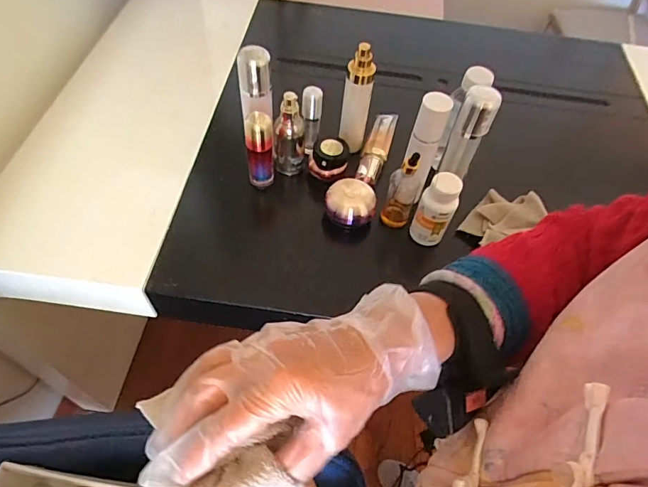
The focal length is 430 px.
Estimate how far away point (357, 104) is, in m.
0.678
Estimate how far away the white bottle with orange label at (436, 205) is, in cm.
62.1
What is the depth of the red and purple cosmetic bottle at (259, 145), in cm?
65.4
